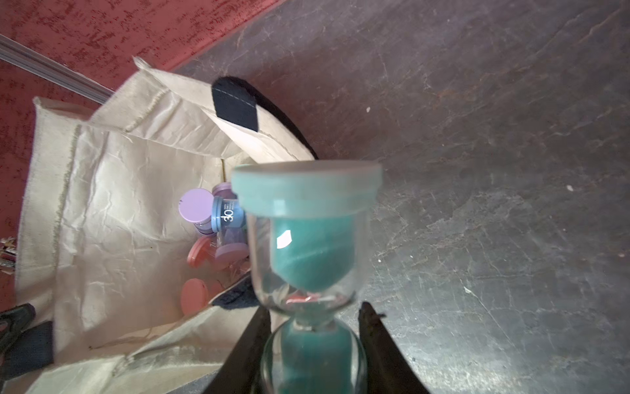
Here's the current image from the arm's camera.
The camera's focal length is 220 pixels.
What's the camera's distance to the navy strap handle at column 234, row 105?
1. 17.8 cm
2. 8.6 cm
1

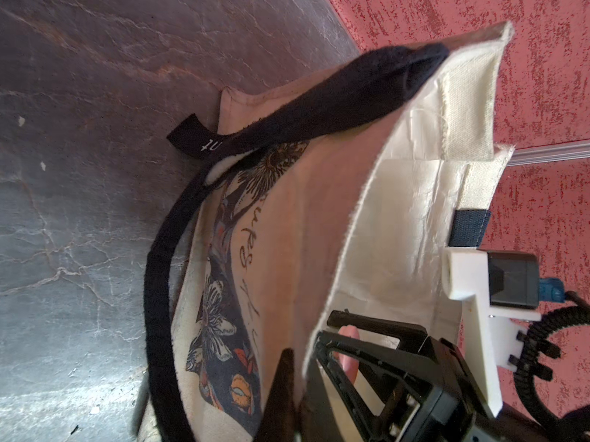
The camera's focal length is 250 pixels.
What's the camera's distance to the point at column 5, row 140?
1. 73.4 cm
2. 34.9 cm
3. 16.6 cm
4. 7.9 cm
3

